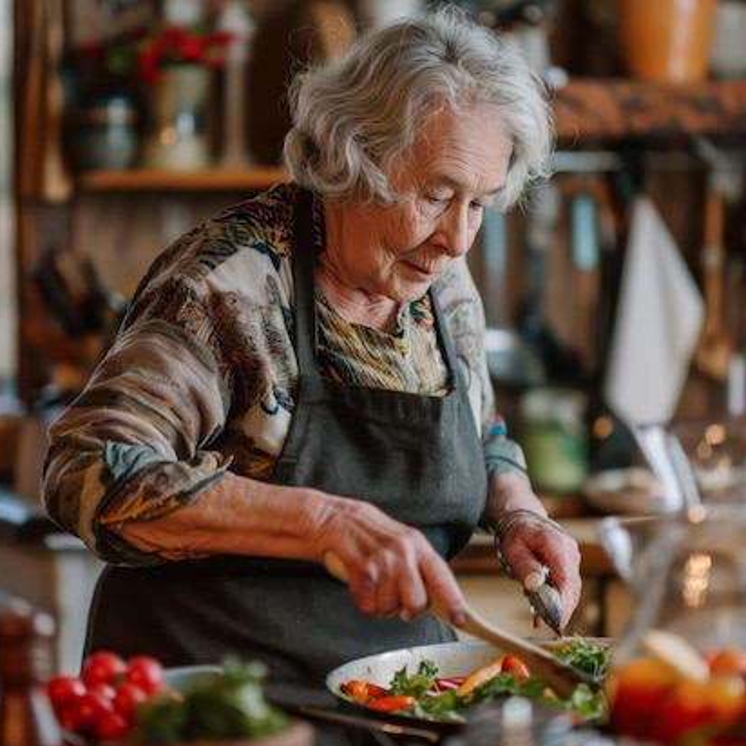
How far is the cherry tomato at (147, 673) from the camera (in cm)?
221.0
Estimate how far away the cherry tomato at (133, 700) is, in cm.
216.8
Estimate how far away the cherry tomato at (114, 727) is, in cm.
214.3
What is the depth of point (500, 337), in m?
4.24
